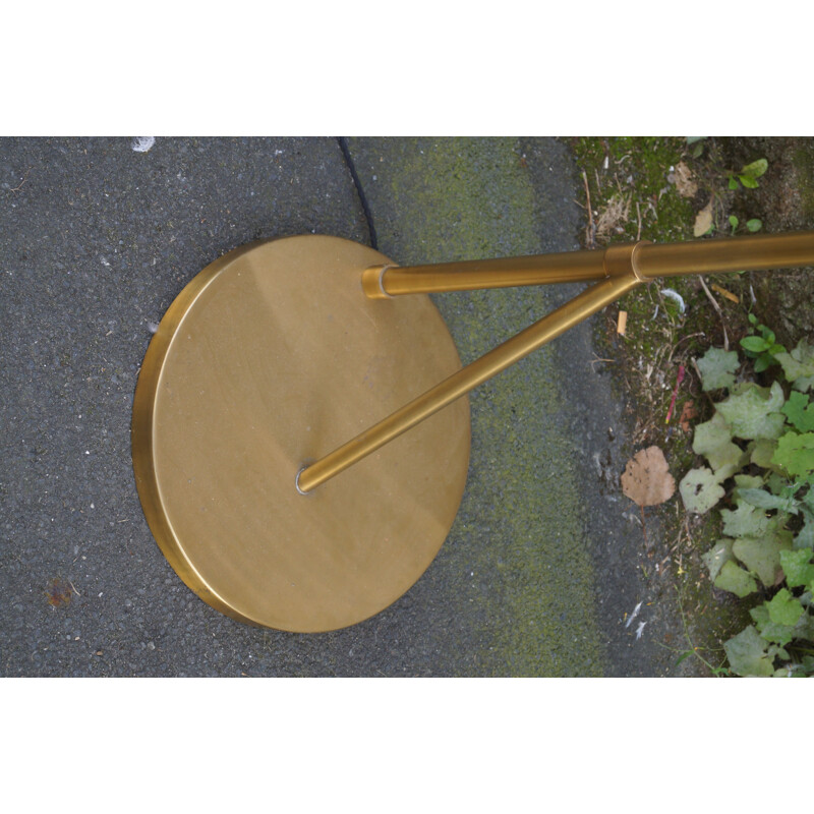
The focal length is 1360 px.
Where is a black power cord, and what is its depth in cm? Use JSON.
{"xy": [358, 189], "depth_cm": 94.8}
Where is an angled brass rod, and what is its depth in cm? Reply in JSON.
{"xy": [467, 381], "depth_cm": 77.2}
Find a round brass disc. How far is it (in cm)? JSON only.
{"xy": [282, 415], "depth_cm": 85.5}
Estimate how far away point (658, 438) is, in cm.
110.8
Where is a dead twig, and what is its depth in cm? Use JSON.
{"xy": [590, 216], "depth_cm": 107.8}
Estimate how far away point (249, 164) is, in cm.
89.0
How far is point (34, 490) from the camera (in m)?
0.81
